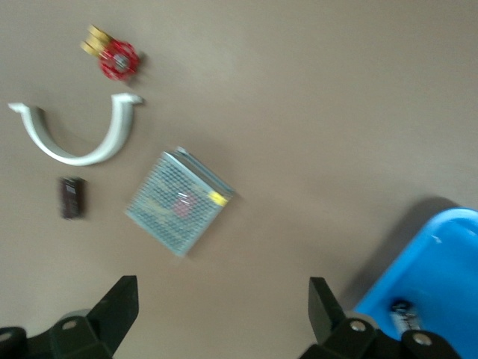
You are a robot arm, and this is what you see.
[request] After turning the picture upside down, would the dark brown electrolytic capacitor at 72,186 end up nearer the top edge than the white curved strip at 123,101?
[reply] Yes.
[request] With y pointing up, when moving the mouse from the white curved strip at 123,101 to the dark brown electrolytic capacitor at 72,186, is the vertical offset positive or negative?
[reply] Negative.
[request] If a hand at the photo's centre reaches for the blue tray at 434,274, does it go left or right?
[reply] Right.
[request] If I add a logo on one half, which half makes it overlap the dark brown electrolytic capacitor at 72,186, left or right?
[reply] Left.
